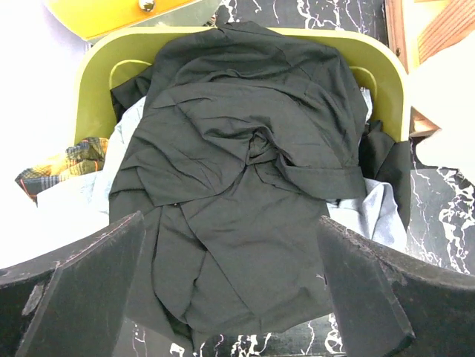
Q: how far left-right is the black garment at x=244, y=170 relative to the hand
A: Right 0.6 inches.
Q: How far forward, along the gripper's axis, is the yellow basket at x=96, y=82 from the tips of the jaws?
A: 9.5 inches.
Q: Find the distance between the black garment at x=244, y=170 and the camera.
A: 13.2 inches.
Q: so is the yellow basket at x=96, y=82 left of the tool tip or what
A: Yes.
